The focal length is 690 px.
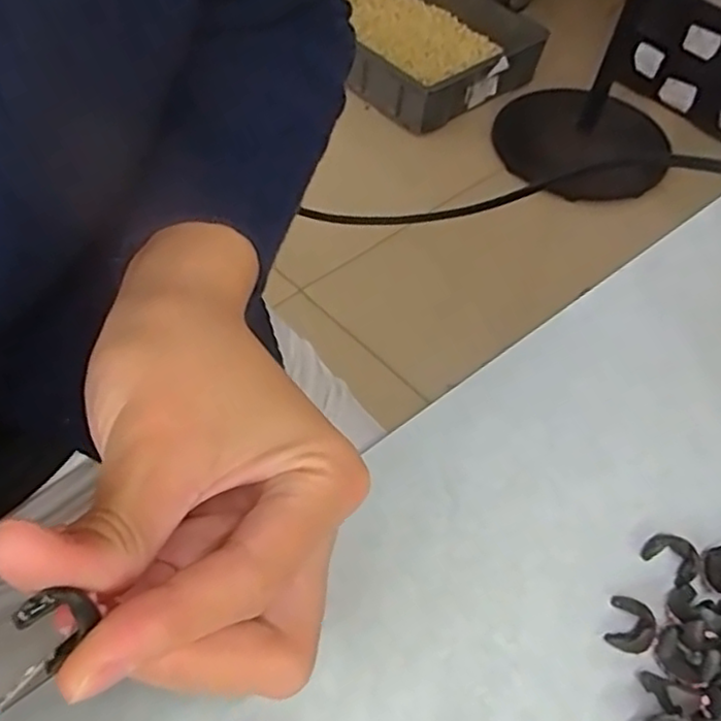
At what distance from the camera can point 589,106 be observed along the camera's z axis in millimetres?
1651

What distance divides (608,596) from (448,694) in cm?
5.9

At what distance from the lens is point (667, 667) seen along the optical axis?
19.8 centimetres

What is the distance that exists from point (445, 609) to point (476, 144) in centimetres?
156.7

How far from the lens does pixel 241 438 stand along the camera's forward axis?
6.53 inches

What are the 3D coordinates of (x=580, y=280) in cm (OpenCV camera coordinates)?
(48.2, -17.3, 159.0)

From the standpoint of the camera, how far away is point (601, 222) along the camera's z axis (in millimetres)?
1569

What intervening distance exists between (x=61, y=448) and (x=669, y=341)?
25.6 centimetres

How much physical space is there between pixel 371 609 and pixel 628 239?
1.50 m

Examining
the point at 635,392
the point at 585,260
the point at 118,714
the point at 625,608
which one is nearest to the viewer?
the point at 118,714

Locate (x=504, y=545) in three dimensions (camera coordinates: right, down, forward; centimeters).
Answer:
(4.6, 5.9, 22.0)

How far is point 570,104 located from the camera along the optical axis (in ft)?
5.43

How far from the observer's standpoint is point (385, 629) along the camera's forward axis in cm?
20.1

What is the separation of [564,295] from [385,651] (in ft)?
4.84

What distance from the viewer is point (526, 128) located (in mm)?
1639

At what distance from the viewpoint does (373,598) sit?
20.6 centimetres

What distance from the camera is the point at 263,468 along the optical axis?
0.530 ft

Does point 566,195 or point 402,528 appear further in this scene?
point 566,195

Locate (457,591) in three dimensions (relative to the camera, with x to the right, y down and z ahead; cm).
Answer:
(3.0, 7.1, 21.0)

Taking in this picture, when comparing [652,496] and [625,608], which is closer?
[625,608]

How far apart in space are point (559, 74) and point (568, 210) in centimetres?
67.3

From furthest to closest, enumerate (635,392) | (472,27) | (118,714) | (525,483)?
(472,27) > (635,392) > (525,483) > (118,714)

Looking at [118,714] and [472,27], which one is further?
[472,27]
